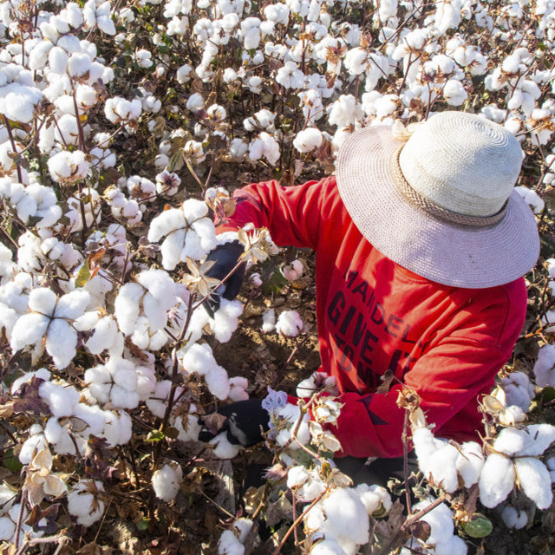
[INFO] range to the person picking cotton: 1.50 m.
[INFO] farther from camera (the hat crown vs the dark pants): The dark pants.
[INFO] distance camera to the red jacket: 1.54 m.
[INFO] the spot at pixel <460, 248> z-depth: 1.34 m.
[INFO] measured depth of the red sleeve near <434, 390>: 1.39 m.
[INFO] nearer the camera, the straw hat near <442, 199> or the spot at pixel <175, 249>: The spot at pixel <175, 249>.
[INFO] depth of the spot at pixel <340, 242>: 1.66 m.
